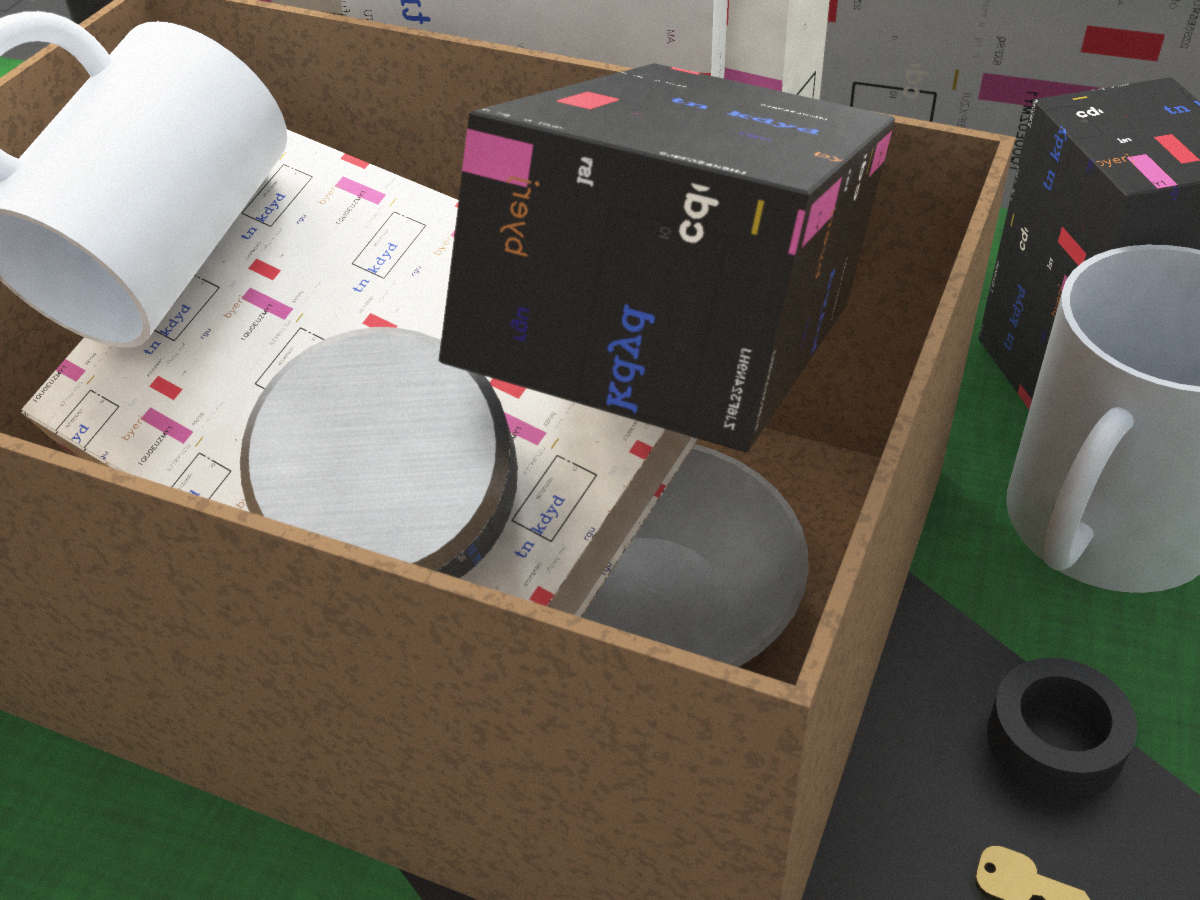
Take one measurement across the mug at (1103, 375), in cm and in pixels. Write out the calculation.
Physical size ~ 13.5 cm
Endpoints: (1103, 253), (1103, 587)
Size in the image = 587 - 253 = 334 px
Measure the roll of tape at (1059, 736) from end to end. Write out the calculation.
Physical size ~ 5.2 cm
Endpoints: (1040, 795), (1083, 664)
Size in the image = sqrt((1083 - 1040)**2 + (795 - 664)**2) = 138 px
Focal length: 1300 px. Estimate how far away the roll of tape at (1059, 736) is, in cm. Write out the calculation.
Distance = focal length * physical size / size in the image = 1300 * 5.2 / 138 = 49.0 cm
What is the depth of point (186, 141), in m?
0.46
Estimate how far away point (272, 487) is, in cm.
40.2
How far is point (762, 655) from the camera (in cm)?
51.1
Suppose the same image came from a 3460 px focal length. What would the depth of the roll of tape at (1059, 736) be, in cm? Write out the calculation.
Distance = focal length * physical size / size in the image = 3460 * 5.2 / 138 = 130.4 cm
